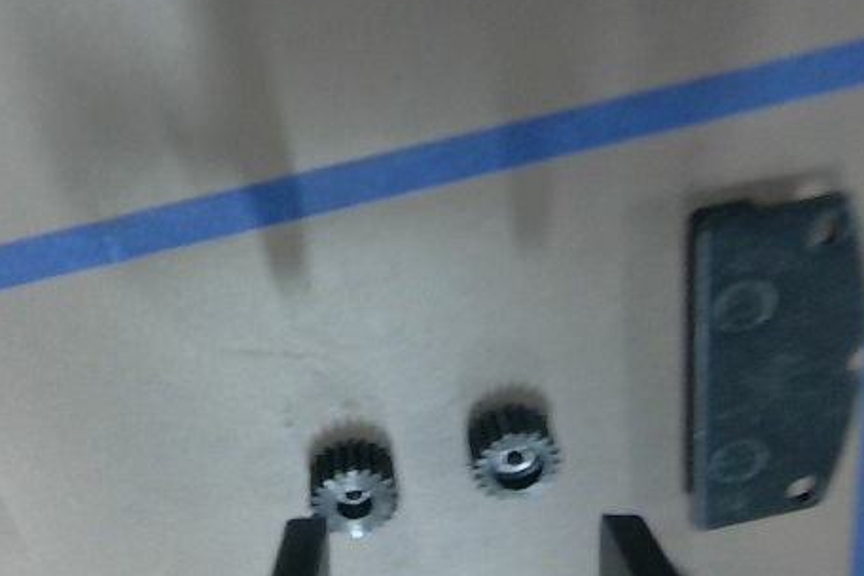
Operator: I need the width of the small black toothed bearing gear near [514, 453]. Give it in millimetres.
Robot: 20 millimetres
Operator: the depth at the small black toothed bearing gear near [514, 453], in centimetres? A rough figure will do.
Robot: 22 centimetres
